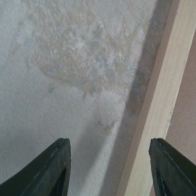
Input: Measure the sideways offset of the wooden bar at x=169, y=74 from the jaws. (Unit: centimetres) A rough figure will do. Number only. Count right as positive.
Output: +4
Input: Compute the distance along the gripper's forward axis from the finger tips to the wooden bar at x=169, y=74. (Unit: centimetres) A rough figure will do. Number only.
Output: 3
